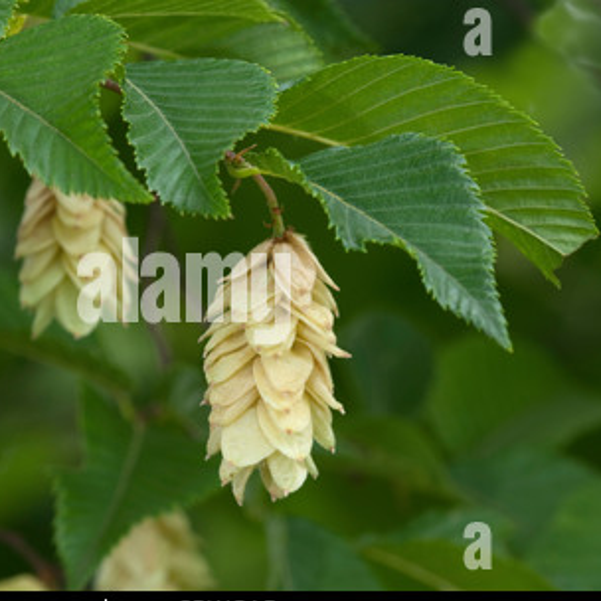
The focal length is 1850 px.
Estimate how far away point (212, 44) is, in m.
0.330
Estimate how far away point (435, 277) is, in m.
0.268
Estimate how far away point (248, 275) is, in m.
0.283
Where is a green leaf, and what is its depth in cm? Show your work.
Location: (457, 119)
Edge pixels: (319, 72), (596, 230)
Apparent span = √((596 − 319)² + (230 − 72)²) = 319 px
Actual span ≈ 5.0 cm
Distance = focal length × actual span / apparent span = 1850 × 5.0 / 319 = 29.0 cm
